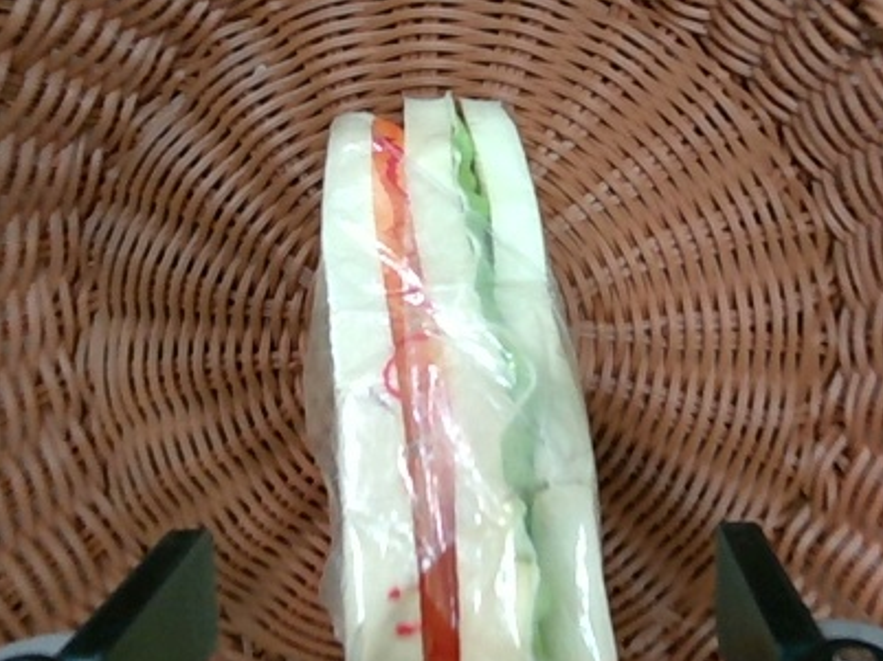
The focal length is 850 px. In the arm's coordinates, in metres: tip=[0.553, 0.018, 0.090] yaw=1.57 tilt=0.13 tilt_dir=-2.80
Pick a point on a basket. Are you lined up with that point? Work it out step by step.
Basket: at (796, 244)
Going straight down, the gripper lands at: (459, 498)
Offset right in the image ≈ 0.087 m
Offset up in the image ≈ 0.041 m
Image right, in the arm's axes = (cos(yaw), sin(yaw)) = (cos(1.57), sin(1.57)) = (0.001, 1.000)
Image up, in the arm's axes = (-sin(yaw), cos(yaw)) = (-1.000, 0.001)
Move = offset right * image right + offset up * image up = 0.087 * (0.001, 1.000) + 0.041 * (-1.000, 0.001) = (-0.041, 0.087) m
Target = tip + move = (0.553, 0.018) + (-0.041, 0.087) = (0.512, 0.105) m
Length of the move = sqrt((-0.041)^2 + 0.087^2) = 0.096 m
Lined up (within 0.02 m)? 0.096 >= 0.02, so no
